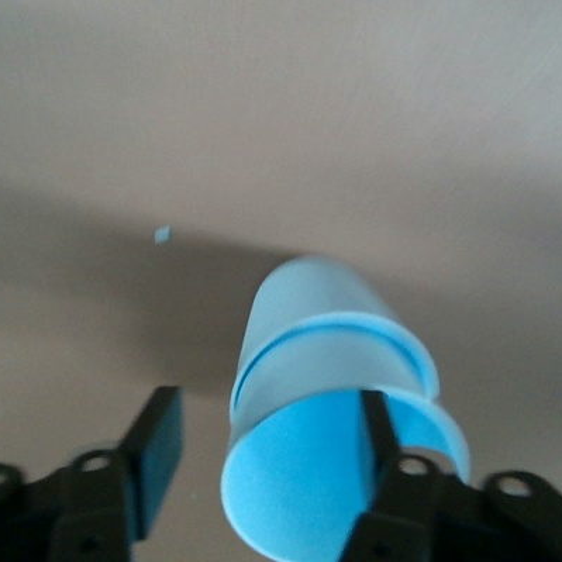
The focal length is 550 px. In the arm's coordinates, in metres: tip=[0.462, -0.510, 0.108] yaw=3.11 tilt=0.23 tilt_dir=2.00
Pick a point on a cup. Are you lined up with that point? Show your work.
Cup: at (311, 310)
Going straight down, the gripper lands at: (260, 318)
Gap right in the image: about 0.018 m
Gap up in the image: about 0.022 m
Image right, in the arm's axes = (cos(yaw), sin(yaw)) = (cos(3.11), sin(3.11)) = (-1.000, 0.032)
Image up, in the arm's axes = (-sin(yaw), cos(yaw)) = (-0.032, -1.000)
Move = gap right * image right + gap up * image up = 0.018 * (-1.000, 0.032) + 0.022 * (-0.032, -1.000) = (-0.019, -0.021) m
Target = tip + move = (0.462, -0.510) + (-0.019, -0.021) = (0.443, -0.531) m
Length of the move = sqrt((-0.019)^2 + (-0.021)^2) = 0.028 m
Lined up (within 0.02 m)? 0.028 >= 0.02, so no
